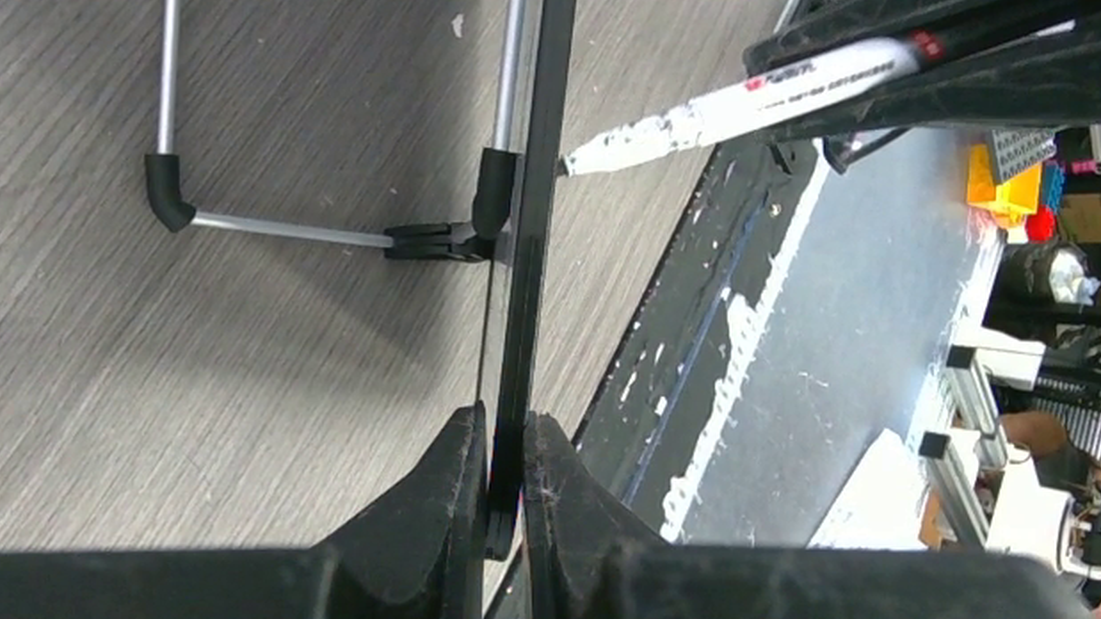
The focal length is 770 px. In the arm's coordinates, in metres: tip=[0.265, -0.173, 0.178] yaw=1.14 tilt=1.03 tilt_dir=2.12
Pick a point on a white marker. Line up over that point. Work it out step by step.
White marker: at (829, 79)
Going straight down, the gripper lands at: (180, 356)
Error right in the picture ≈ 0.059 m
Error up in the picture ≈ 0.070 m
Picture right, in the arm's axes = (cos(yaw), sin(yaw)) = (cos(1.14), sin(1.14)) = (0.418, 0.909)
Picture up, in the arm's axes = (-sin(yaw), cos(yaw)) = (-0.909, 0.418)
Move = error right * picture right + error up * picture up = 0.059 * (0.418, 0.909) + 0.070 * (-0.909, 0.418) = (-0.039, 0.083) m
Target = tip + move = (0.265, -0.173) + (-0.039, 0.083) = (0.226, -0.090) m
Length of the move = sqrt((-0.039)^2 + 0.083^2) = 0.092 m
Lined up to begin with (within 0.02 m)? 0.092 >= 0.02, so no
